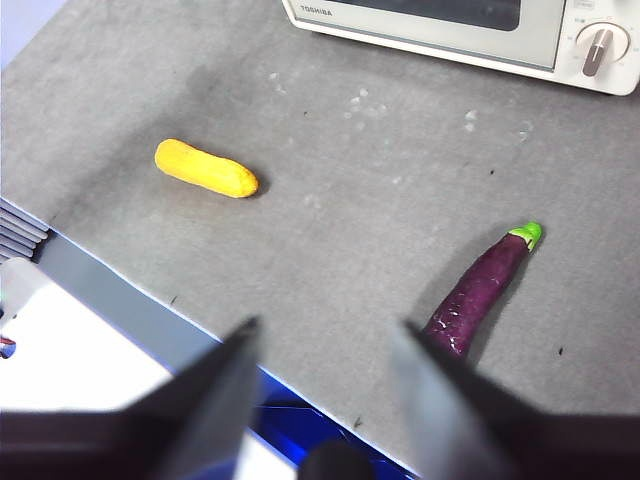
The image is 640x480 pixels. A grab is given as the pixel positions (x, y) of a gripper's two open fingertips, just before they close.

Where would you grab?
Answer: [[203, 201], [211, 149]]

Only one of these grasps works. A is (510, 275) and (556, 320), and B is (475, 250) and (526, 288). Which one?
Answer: B

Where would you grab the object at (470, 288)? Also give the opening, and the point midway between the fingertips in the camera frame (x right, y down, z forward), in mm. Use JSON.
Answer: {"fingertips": [[457, 266], [519, 298]], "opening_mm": 53, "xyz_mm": [129, 35, 365]}

